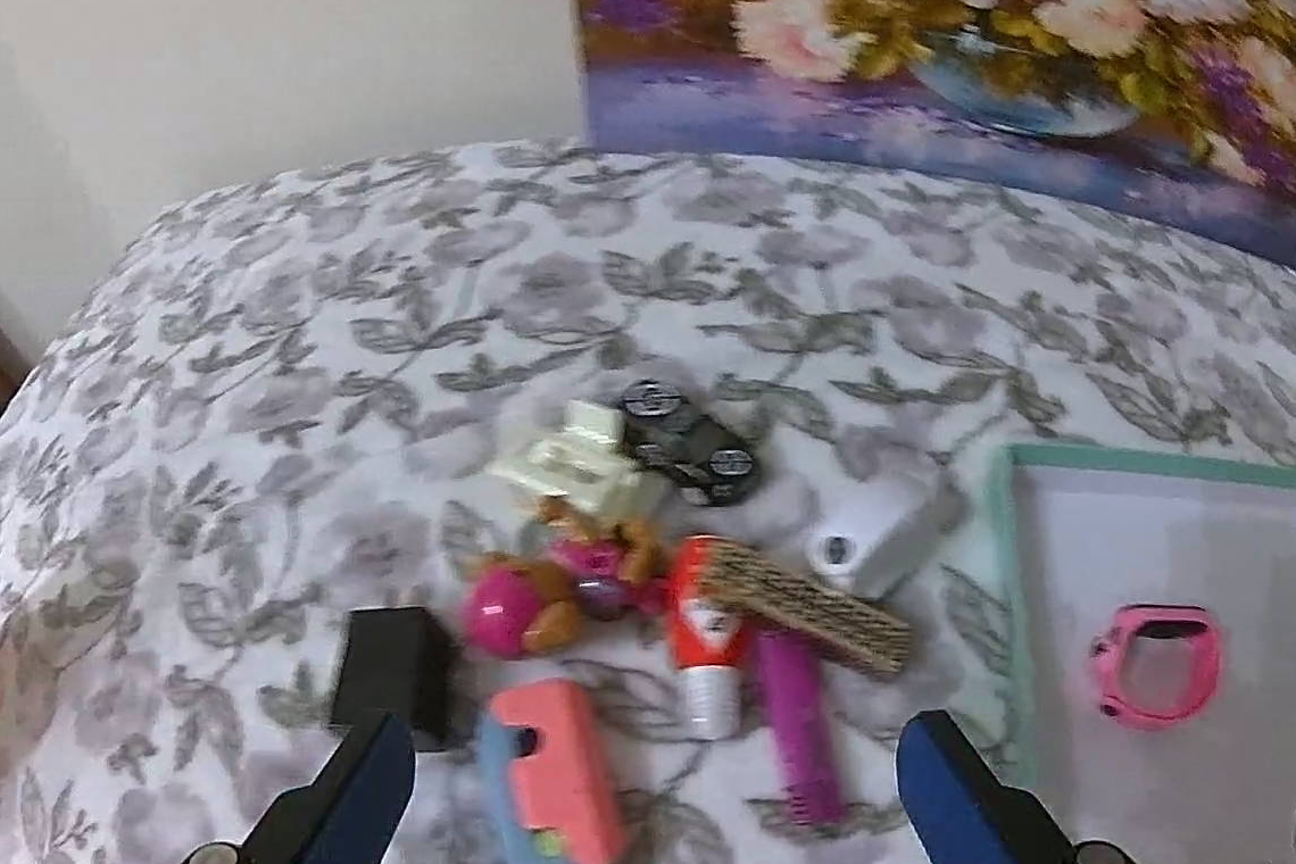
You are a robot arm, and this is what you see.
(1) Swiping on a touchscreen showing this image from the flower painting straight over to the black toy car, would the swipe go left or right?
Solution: left
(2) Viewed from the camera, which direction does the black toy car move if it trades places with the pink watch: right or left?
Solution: right
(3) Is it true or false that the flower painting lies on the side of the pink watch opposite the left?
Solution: false
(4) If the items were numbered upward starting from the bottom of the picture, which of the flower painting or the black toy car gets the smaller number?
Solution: the black toy car
